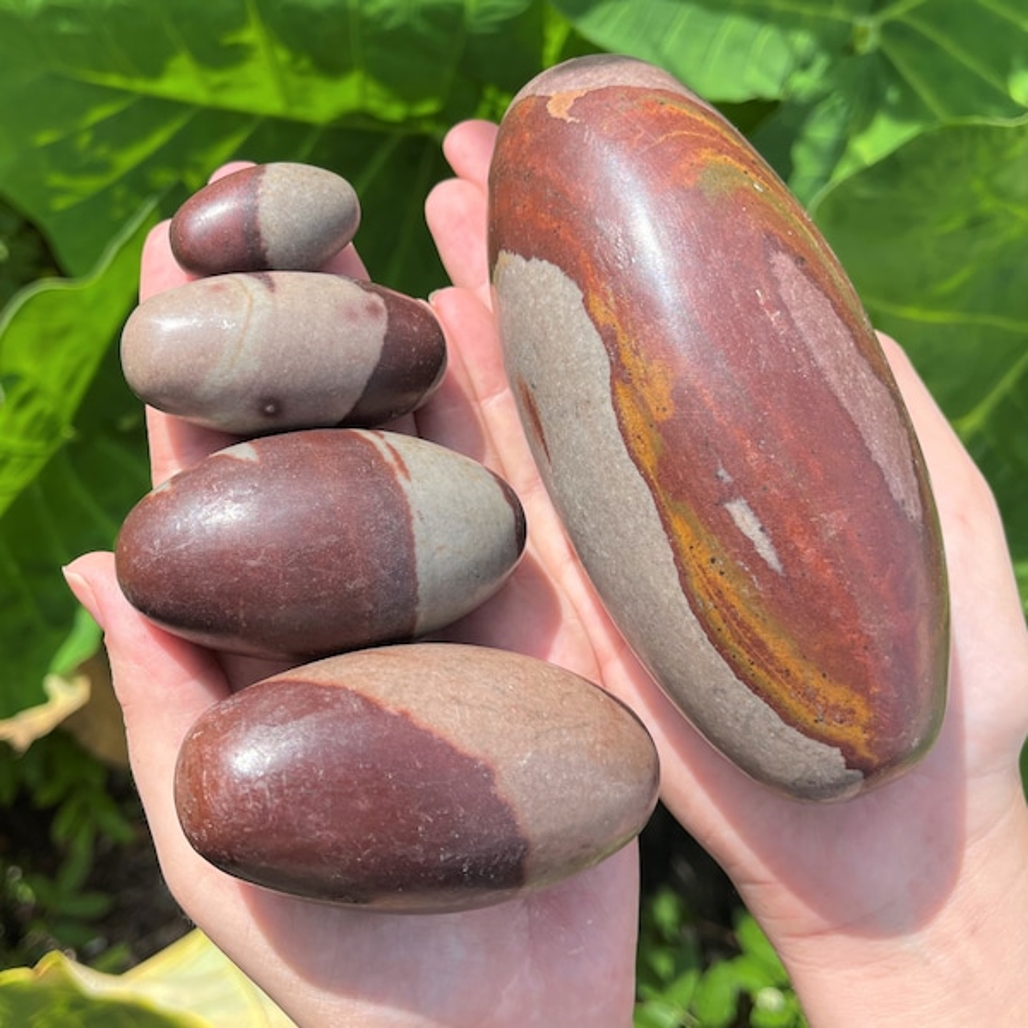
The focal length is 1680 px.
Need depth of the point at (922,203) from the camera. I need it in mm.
Roughly 365 mm.

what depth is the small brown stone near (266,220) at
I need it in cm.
Roughly 33.5 cm.

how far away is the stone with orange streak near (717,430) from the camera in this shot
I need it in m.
Roughly 0.293 m.

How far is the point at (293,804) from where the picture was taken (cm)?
Roughly 28.0 cm.

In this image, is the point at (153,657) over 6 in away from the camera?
Yes.

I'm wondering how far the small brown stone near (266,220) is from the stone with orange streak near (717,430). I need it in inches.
Roughly 4.1 in.

